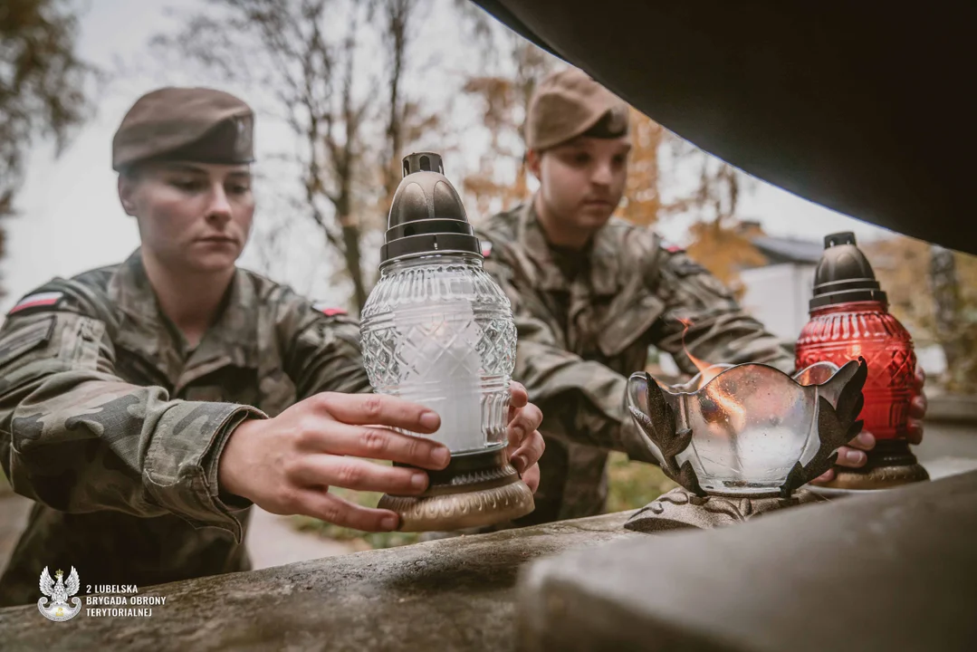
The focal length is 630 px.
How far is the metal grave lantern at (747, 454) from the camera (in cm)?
96.9
